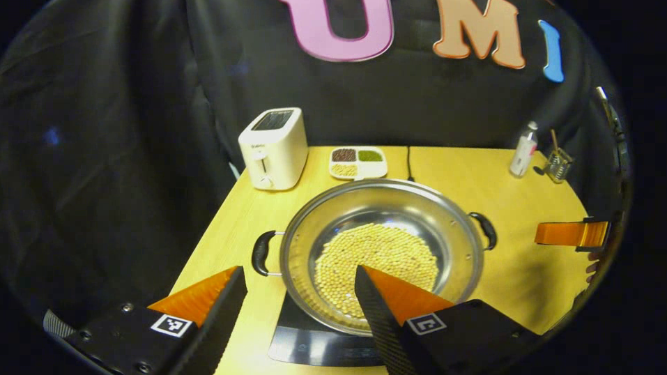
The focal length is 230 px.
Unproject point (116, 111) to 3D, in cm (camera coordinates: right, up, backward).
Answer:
(-47.0, 18.8, -28.2)

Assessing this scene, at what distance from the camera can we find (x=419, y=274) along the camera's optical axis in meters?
0.294

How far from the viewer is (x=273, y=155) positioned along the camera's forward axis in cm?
46.7

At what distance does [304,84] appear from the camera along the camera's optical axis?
1.827ft

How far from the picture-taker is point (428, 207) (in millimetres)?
332

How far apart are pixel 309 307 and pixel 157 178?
513mm

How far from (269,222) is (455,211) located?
1.171 ft

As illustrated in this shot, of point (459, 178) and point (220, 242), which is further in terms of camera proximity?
point (459, 178)

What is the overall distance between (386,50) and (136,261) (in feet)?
2.957

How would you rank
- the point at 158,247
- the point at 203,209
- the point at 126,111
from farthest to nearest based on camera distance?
the point at 203,209, the point at 158,247, the point at 126,111

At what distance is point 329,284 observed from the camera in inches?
11.43

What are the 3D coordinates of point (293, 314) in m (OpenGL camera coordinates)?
(-0.052, -0.224, -0.288)

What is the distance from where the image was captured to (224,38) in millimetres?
448

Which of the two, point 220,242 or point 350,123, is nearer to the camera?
point 220,242

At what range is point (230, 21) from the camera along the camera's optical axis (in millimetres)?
407

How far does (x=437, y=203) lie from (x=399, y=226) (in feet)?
0.252

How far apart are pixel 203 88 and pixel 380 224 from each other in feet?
2.245

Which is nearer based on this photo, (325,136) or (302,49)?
(302,49)

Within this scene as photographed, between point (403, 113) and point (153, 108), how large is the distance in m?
0.684

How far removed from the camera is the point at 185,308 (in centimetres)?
7.0

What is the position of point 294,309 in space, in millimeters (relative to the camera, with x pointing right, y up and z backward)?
(-52, -218, -295)

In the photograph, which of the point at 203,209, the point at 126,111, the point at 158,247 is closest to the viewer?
the point at 126,111

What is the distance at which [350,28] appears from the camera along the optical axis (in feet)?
1.397
